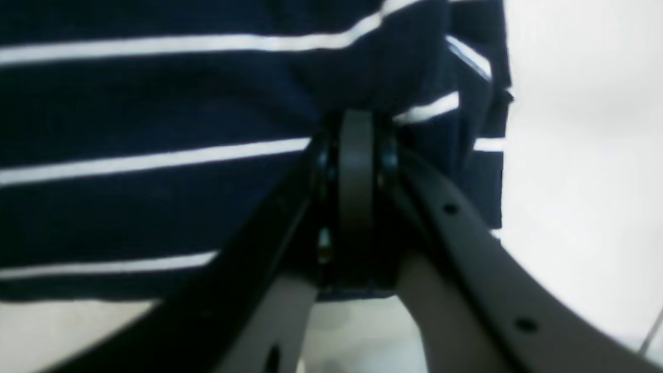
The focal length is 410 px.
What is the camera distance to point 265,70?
0.436ft

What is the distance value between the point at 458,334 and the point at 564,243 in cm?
7.8

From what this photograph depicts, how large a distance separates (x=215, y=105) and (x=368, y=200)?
71 millimetres

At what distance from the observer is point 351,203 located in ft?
0.303

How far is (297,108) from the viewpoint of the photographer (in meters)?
0.133

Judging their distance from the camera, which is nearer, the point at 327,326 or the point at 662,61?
the point at 662,61

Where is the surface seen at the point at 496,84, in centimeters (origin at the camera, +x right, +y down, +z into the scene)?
(4.9, -3.0, 11.7)

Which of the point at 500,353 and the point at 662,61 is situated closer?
the point at 500,353

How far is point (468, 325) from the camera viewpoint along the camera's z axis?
0.199 feet

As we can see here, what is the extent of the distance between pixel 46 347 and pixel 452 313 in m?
0.189

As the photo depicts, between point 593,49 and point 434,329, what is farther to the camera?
point 593,49

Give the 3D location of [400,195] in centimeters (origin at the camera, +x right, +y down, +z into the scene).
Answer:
(1.5, 0.2, 8.7)

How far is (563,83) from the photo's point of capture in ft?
0.375

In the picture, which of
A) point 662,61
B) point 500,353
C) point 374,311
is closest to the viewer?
point 500,353

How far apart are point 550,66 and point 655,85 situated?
0.029 metres

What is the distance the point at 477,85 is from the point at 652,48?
0.158ft

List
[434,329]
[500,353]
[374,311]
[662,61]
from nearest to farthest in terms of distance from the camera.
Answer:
[500,353], [434,329], [662,61], [374,311]

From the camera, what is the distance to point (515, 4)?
114 millimetres

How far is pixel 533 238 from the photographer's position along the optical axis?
12.5cm

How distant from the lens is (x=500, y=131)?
4.70 inches

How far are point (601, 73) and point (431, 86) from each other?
1.93 inches

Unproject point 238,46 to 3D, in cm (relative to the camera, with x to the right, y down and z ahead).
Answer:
(-2.9, -4.5, 13.3)

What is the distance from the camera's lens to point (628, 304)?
12.2 centimetres
